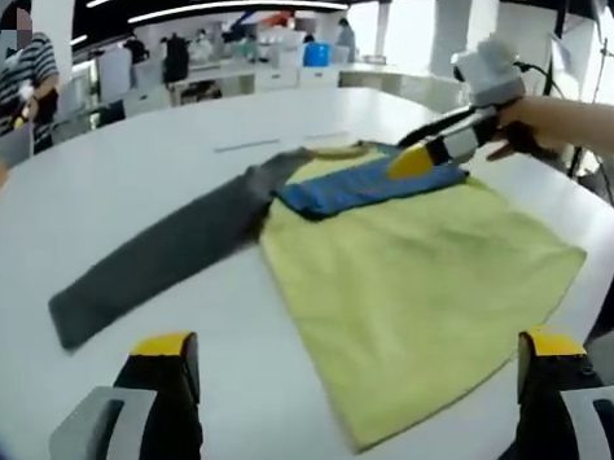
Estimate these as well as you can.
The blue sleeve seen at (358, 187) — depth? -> Roughly 34.9 centimetres.
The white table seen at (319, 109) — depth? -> Roughly 74.2 centimetres.
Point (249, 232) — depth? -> Roughly 30.2 centimetres.
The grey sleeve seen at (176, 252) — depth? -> Roughly 27.3 centimetres.
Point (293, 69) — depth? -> Roughly 213.1 centimetres.
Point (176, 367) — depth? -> Roughly 7.8 centimetres.
